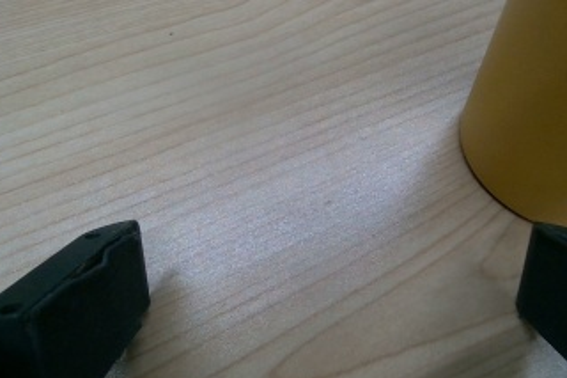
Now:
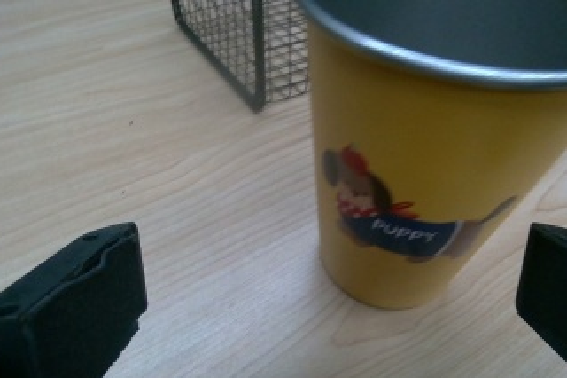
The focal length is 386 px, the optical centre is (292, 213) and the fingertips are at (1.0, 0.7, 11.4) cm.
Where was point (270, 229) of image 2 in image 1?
[382, 101]
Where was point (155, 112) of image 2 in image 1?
out of view
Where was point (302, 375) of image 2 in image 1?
[436, 314]
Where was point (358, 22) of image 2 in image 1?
out of view
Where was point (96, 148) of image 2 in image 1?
out of view
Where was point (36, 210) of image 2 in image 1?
[53, 48]
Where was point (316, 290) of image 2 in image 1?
[454, 193]
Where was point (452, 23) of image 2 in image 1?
out of view
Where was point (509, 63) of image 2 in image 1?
out of view
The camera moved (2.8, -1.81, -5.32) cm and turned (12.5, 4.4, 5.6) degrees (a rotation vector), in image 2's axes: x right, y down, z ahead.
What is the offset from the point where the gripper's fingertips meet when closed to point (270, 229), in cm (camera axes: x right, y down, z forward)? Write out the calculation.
Match in image 1: (382, 101)
Lens distortion: small
Without the rotation = (382, 101) rotated by (-12.5, -4.4, -5.6) degrees = (342, 183)
Disparity in x = 342 - 270 = 72 px
Pixels from centre = 342 - 292 = 50 px
Depth = (focal length × move right - pixels from centre × move ahead) / disparity = (386 × 2.8 - 50 × (-5.32)) / 72 = (1080.8 - (-266)) / 72 = 1346.8 / 72 = 18.7 cm
Right of the camera = (x - centre x) × depth / focal length = (270 - 292) × 18.7 / 386 = -1.1 cm
Down from the camera = (y - centre y) × depth / focal length = (229 - 213) × 18.7 / 386 = 0.8 cm
From the fingertips = (right, down, depth) - fingertips = (-1.1, 0.8, 18.7) - (1.0, 0.7, 11.4) = (-2.1, 0.1, 7.3) cm
If I closed now, would that point be between the fingertips? no
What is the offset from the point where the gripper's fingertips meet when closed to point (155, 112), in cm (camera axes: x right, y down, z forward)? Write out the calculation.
Match in image 1: out of view, so can't triangulate
Depth by eye ≈ 24.3 cm
Right of the camera = (x - centre x) × depth / focal length = (155 - 292) × 24.3 / 386 = -8.6 cm
Down from the camera = (y - centre y) × depth / focal length = (112 - 213) × 24.3 / 386 = -6.4 cm
From the fingertips = (right, down, depth) - fingertips = (-8.6, -6.4, 24.3) - (1.0, 0.7, 11.4) = (-9.6, -7.1, 12.9) cm
If I closed now, would that point be between the fingertips? no
